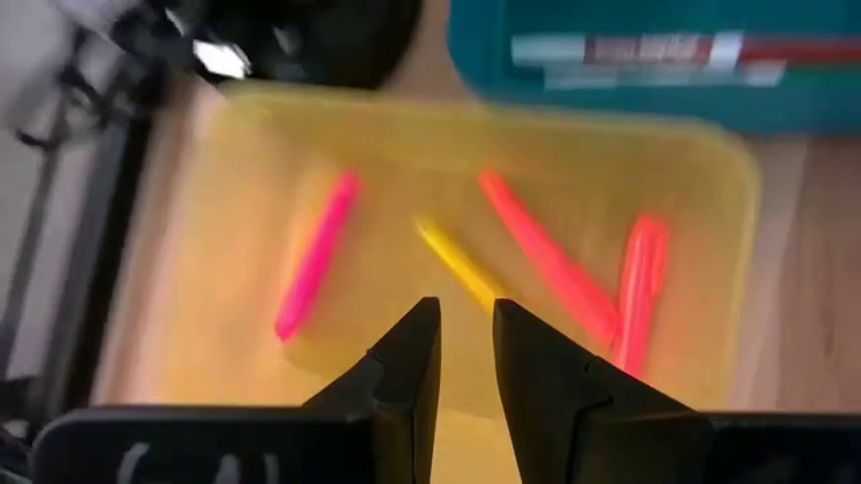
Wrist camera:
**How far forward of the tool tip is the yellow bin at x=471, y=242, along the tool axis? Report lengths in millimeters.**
93 mm

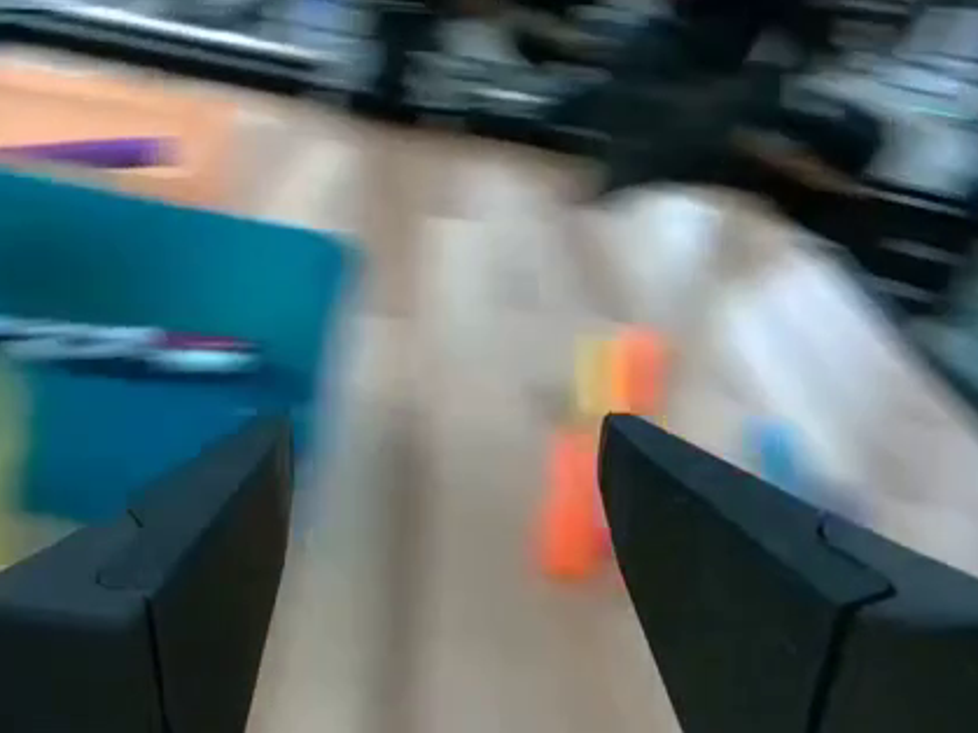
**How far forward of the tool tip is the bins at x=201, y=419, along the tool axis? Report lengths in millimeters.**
106 mm

